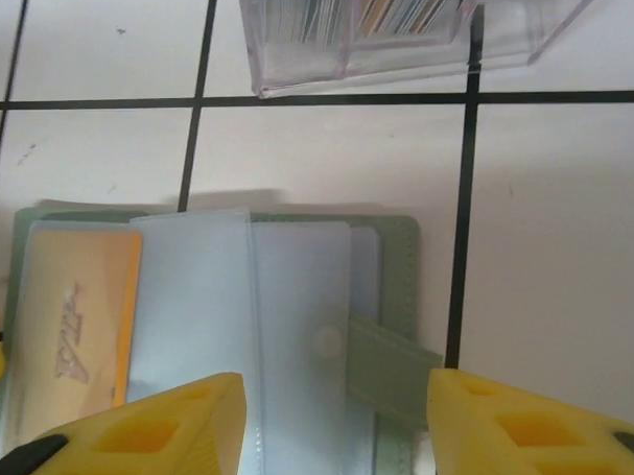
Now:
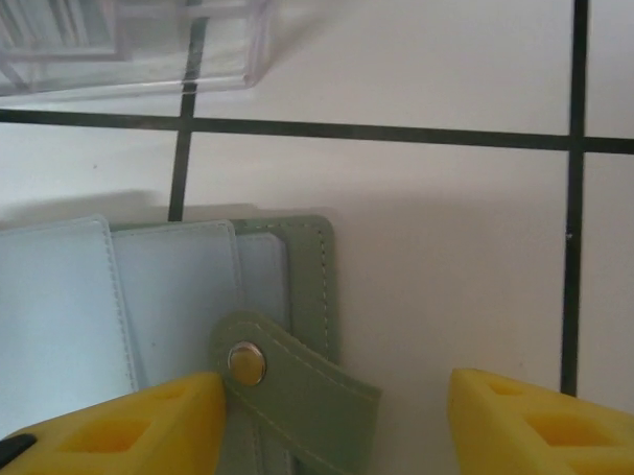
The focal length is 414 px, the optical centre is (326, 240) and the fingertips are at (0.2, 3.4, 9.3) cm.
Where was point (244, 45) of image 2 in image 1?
[526, 28]
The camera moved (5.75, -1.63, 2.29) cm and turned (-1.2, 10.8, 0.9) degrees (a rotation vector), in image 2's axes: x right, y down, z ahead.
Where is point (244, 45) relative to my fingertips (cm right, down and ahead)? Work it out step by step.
Match in image 1: (526, 28)
Lens distortion: small
Without the rotation = (526, 28) rotated by (1.2, -10.8, -0.9) degrees = (435, 29)
Disparity in x = 435 - 244 = 191 px
Pixels from centre = 435 - 326 = 109 px
Depth = (focal length × move right - pixels from centre × move ahead) / disparity = (414 × 5.75 - 109 × 2.29) / 191 = (2380.5 - 249.61) / 191 = 2130.89 / 191 = 11.2 cm
Right of the camera = (x - centre x) × depth / focal length = (244 - 326) × 11.2 / 414 = -2.2 cm
Down from the camera = (y - centre y) × depth / focal length = (45 - 240) × 11.2 / 414 = -5.3 cm
Offset = (right, down, depth) - fingertips = (-2.2, -5.3, 11.2) - (0.2, 3.4, 9.3) = (-2.4, -8.7, 1.9) cm
Between the fingers? no
